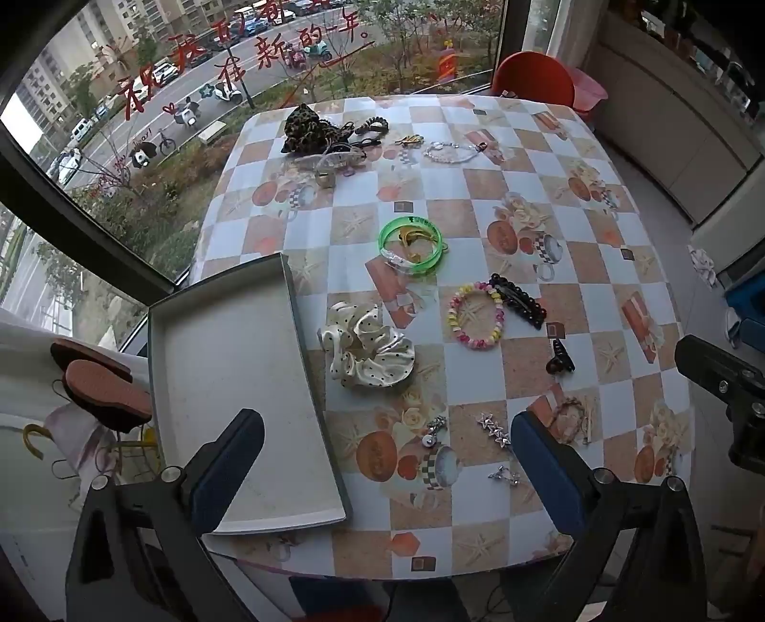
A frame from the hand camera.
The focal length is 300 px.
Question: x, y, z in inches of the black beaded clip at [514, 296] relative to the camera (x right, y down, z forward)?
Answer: 5.9, -1.4, 12.5

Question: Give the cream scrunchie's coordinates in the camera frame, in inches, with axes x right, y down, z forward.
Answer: -0.1, 1.4, 11.6

